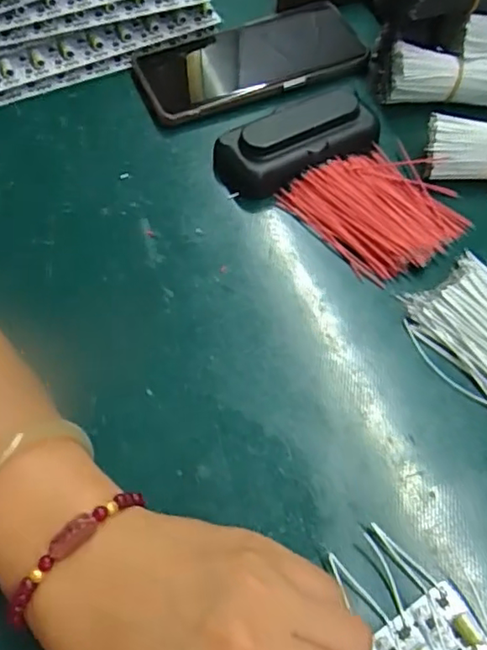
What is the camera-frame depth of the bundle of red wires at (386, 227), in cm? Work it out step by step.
Edges: (329, 160), (417, 267)
Actual span parallel to the image plane ≈ 8.6 cm
Span in pixels = √((417 - 329)² + (267 - 160)²) = 139 px
Focal length ≈ 600 px
Distance = focal length · actual span / span in pixels = 600 · 8.6 / 139 = 37.1 cm
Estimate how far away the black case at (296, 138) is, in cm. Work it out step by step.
Edges: (216, 178), (370, 109)
Actual span parallel to the image plane ≈ 10.9 cm
Span in pixels = √((370 - 216)² + (178 - 109)²) = 169 px
Distance = focal length · actual span / span in pixels = 600 · 10.9 / 169 = 38.7 cm
